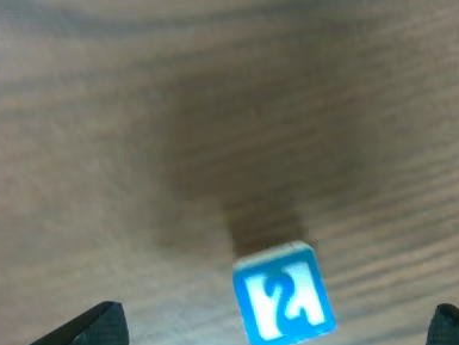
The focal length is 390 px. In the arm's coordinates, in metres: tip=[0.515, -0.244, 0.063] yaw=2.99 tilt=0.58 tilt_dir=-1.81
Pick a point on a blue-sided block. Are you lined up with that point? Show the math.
Blue-sided block: pixel (287, 313)
Where the gripper would land: (264, 299)
Offset right in the picture ≈ 0.008 m
Offset up in the picture ≈ -0.005 m
Picture right, in the arm's axes = (cos(yaw), sin(yaw)) = (cos(2.99), sin(2.99)) = (-0.989, 0.151)
Picture up, in the arm's axes = (-sin(yaw), cos(yaw)) = (-0.151, -0.989)
Move = offset right * picture right + offset up * picture up = 0.008 * (-0.989, 0.151) + (-0.005) * (-0.151, -0.989) = (-0.007, 0.006) m
Target = tip + move = (0.515, -0.244) + (-0.007, 0.006) = (0.508, -0.238) m
Distance to move = sqrt((-0.007)^2 + 0.006^2) = 0.009 m
Lined up (within 0.02 m)? 0.009 < 0.02, so yes
